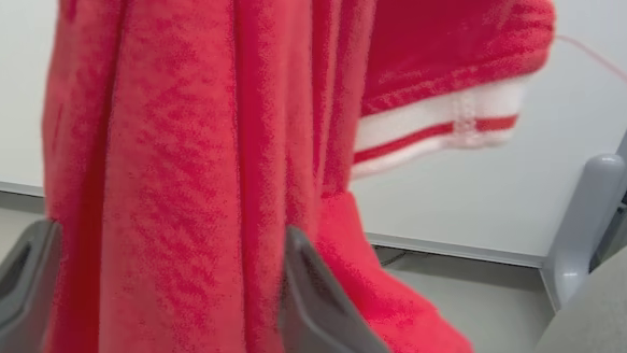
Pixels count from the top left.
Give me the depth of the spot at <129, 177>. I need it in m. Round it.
around 0.09 m
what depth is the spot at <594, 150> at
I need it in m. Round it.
around 0.70 m
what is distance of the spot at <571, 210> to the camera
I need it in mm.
around 740 mm
